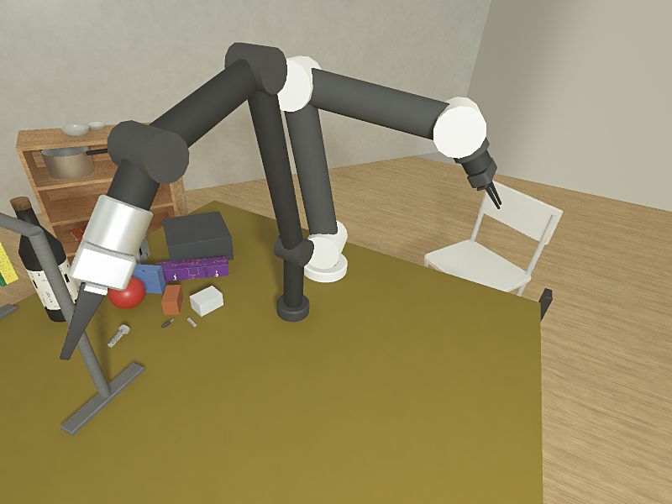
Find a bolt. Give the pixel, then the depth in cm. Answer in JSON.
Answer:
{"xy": [119, 334], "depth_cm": 82.5}

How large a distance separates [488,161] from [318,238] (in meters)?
0.462

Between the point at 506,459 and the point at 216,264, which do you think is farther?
the point at 216,264

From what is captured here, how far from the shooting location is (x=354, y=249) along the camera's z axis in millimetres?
1231

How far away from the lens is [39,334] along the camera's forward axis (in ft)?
2.711

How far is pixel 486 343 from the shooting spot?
912mm

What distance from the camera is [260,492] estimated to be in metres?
0.593

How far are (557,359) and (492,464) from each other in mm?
1745

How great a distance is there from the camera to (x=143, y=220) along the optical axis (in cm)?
44.6

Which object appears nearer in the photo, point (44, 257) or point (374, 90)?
point (44, 257)

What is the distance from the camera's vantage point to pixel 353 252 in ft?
3.995

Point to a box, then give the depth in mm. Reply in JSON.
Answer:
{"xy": [194, 269], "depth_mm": 1018}

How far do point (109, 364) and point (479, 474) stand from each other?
766 mm

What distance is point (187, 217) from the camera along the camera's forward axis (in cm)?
115.6

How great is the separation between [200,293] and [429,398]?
1.982 feet

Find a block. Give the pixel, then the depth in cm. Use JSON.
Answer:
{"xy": [172, 300], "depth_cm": 89.3}

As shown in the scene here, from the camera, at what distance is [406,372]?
0.818 metres

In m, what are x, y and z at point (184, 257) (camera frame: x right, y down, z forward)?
(-0.439, 0.016, 1.051)

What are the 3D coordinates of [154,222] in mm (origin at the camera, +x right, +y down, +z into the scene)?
(-1120, -184, 2245)

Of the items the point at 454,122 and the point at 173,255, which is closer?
the point at 454,122
